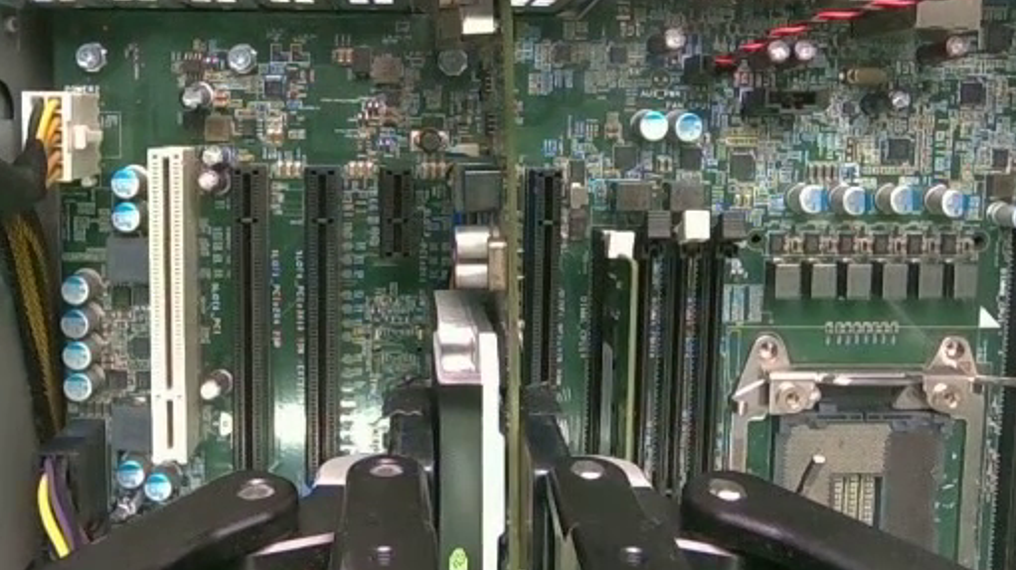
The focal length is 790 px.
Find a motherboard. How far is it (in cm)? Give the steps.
Location: (762, 241)
Opposite edges: (63, 216), (1010, 271)
Apparent size = √((1010 − 63)² + (271 − 216)²) = 949 px
Physical size ≈ 27.5 cm
Distance from the camera = focal length × physical size ÷ apparent size = 790 × 27.5 ÷ 949 = 22.9 cm
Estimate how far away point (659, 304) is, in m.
0.22
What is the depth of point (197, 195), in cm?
21.8
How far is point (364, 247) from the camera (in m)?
0.22
